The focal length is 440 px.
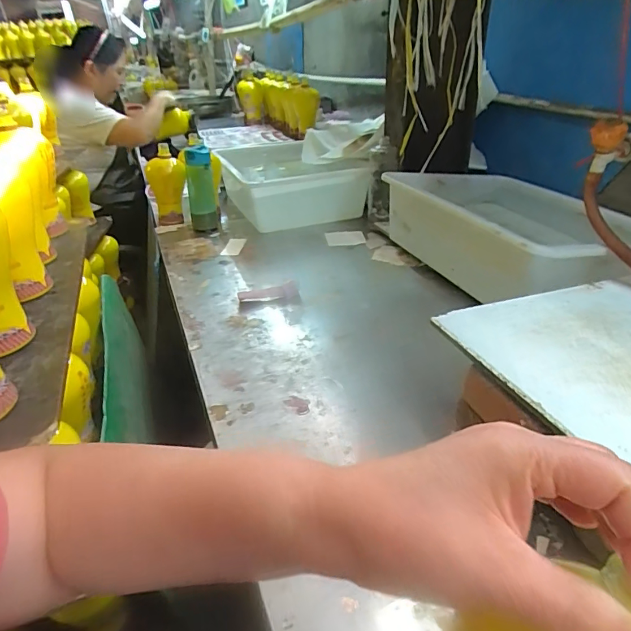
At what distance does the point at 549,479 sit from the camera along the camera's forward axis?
0.17 meters

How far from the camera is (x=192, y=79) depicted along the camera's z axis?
2.24 metres

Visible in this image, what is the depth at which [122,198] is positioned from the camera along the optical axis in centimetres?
156.2

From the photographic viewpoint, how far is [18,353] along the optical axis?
19.11 inches

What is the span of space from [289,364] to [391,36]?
770 millimetres

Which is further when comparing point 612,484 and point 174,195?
point 174,195

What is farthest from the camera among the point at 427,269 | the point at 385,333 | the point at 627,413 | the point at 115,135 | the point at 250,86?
the point at 250,86

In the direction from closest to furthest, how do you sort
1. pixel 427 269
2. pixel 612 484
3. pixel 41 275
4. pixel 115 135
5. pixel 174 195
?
1. pixel 612 484
2. pixel 41 275
3. pixel 427 269
4. pixel 174 195
5. pixel 115 135

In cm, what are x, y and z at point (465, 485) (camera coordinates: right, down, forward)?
(5.9, 6.7, 17.4)

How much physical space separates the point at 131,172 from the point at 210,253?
0.65 metres

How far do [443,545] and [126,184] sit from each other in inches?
63.66

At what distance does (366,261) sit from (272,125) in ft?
3.09

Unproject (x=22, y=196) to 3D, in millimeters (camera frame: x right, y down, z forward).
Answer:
(-361, -147, 548)

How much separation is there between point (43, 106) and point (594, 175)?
3.738 ft

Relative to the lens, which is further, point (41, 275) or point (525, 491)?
point (41, 275)

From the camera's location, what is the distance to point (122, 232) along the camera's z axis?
66.31 inches

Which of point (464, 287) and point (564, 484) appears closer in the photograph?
point (564, 484)

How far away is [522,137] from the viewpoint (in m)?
1.18

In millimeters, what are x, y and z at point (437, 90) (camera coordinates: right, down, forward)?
(256, -473, 934)

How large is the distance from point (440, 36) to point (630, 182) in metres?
0.49

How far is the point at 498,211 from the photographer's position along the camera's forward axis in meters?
1.08

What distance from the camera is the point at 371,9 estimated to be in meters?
1.53

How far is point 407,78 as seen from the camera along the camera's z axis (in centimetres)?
100.7
